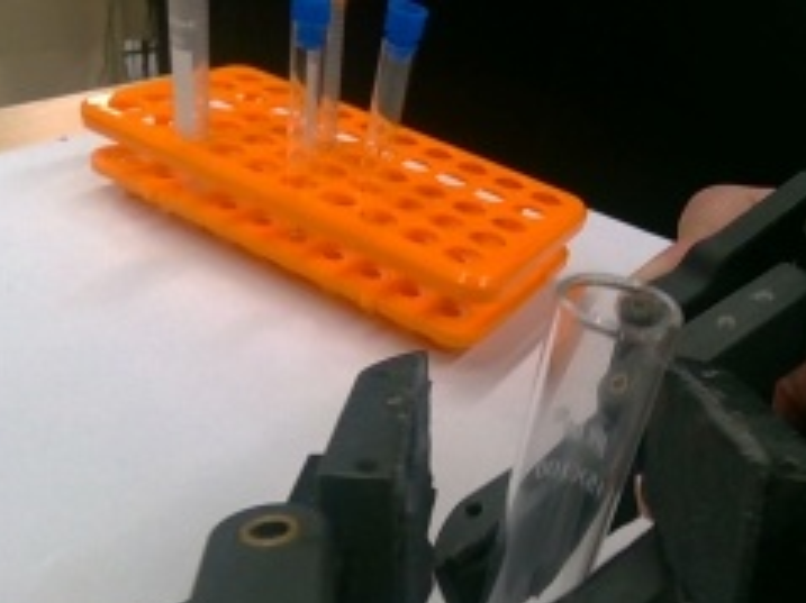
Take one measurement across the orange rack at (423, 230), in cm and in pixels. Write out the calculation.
Real size ≈ 24.9 cm
Edge pixels: (89, 97), (541, 285)
Apparent size = √((541 − 89)² + (285 − 97)²) = 490 px
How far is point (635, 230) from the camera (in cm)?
48.7
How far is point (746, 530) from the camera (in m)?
0.074
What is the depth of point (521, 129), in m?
1.079
